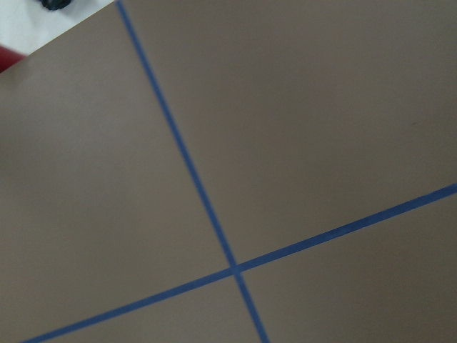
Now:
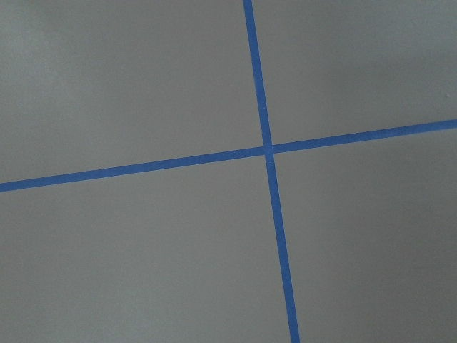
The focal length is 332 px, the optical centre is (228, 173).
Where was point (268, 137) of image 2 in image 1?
[232, 258]
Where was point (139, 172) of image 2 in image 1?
[135, 310]
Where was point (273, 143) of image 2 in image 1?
[237, 263]
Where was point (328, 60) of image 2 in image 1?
[266, 176]
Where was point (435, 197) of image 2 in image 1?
[406, 283]
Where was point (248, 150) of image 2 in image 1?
[218, 273]
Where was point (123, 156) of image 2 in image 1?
[120, 299]
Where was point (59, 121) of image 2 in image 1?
[67, 279]
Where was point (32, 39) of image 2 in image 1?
[33, 218]
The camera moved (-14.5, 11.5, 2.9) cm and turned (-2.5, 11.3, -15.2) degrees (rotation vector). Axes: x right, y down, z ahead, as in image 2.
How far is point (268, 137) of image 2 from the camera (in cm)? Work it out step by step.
Match in image 1: (232, 258)
Lens distortion: small
Corrected for the turn = (232, 258) rotated by (2.5, -11.3, 15.2) degrees = (146, 234)
Parallax in x = 146 - 268 = -122 px
Pixels from centre = 146 - 228 = -82 px
Depth = (focal length * move right - pixels from centre * move ahead) / parallax = (332 * (-14.5) - (-82) * 2.9) / (-122) = (-4814 - (-237.8)) / (-122) = -4576.2 / (-122) = 37.5 cm
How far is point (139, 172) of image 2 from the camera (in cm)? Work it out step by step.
Match in image 1: (135, 310)
Lens distortion: small
Corrected for the turn = (135, 310) rotated by (2.5, -11.3, 15.2) degrees = (28, 265)
Parallax in x = 28 - 139 = -111 px
Pixels from centre = 28 - 228 = -200 px
Depth = (focal length * move right - pixels from centre * move ahead) / parallax = (332 * (-14.5) - (-200) * 2.9) / (-111) = (-4814 - (-580)) / (-111) = -4234 / (-111) = 38.1 cm
